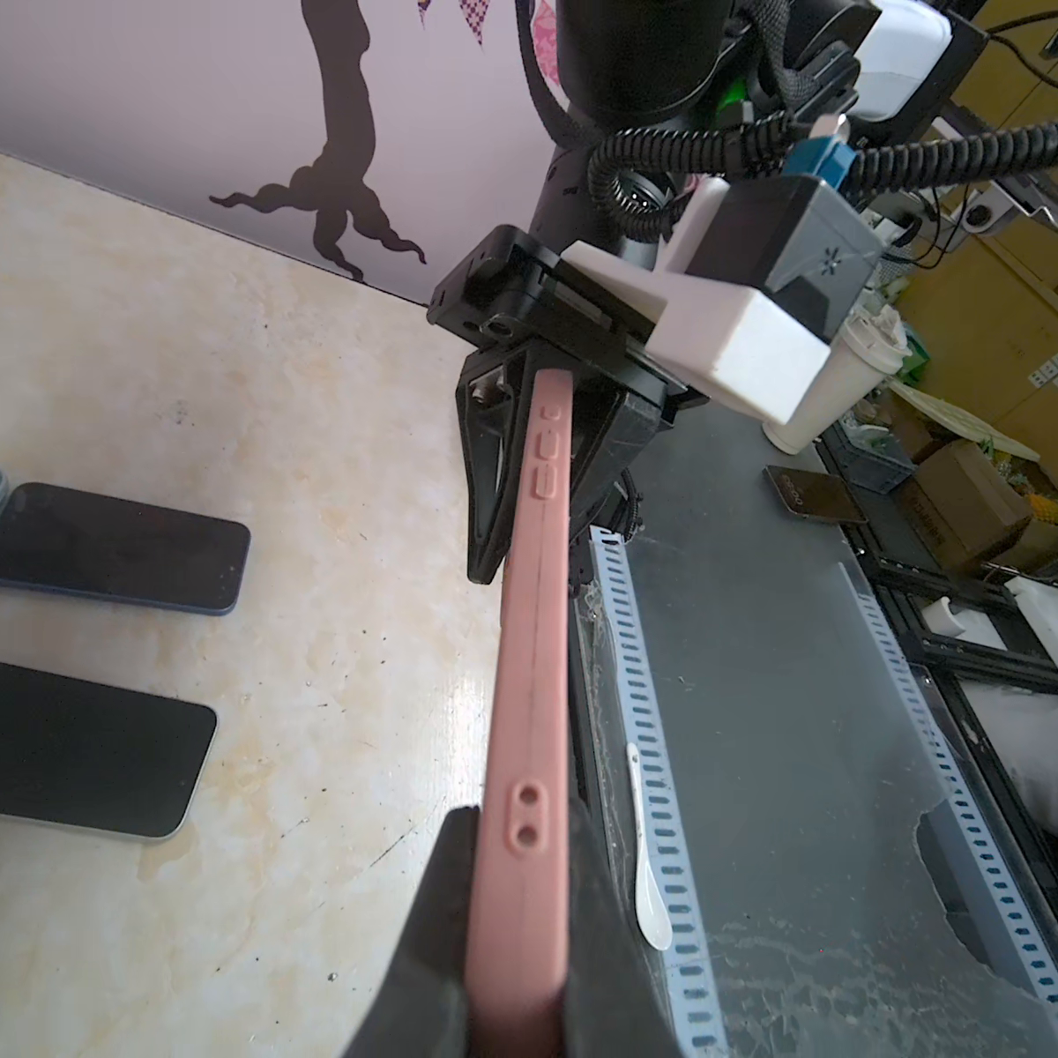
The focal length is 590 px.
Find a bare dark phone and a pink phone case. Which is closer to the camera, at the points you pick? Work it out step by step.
Bare dark phone: at (91, 545), depth ~ 38.7 cm
Pink phone case: at (520, 883), depth ~ 6.4 cm
Depths: 6.4 < 38.7
Closer: pink phone case
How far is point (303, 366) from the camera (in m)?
0.574
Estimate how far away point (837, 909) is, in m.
0.461
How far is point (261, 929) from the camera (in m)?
0.316
